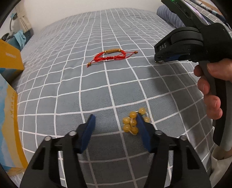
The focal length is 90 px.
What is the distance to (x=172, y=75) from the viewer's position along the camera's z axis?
153 mm

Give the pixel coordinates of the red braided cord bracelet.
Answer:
(111, 56)

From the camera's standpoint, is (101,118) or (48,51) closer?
(101,118)

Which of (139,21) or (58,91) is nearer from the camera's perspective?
(58,91)

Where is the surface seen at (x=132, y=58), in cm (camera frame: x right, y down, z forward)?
(3.7, -8.1, 18.4)

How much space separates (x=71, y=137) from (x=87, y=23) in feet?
2.152

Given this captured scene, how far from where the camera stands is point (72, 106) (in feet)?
0.408

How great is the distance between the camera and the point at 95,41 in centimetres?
25.3

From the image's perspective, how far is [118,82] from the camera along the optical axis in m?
0.143

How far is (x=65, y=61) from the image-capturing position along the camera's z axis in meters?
0.194

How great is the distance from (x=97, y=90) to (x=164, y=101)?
0.107 meters

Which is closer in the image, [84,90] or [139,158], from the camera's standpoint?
[139,158]

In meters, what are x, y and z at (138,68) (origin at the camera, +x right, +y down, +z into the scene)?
(0.045, -0.050, 0.162)

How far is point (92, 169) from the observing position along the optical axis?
8.1 centimetres

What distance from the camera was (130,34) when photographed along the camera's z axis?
0.292 m

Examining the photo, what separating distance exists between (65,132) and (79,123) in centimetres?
2.8

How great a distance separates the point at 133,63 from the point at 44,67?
0.805 ft

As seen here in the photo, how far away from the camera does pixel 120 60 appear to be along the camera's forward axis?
0.587 feet
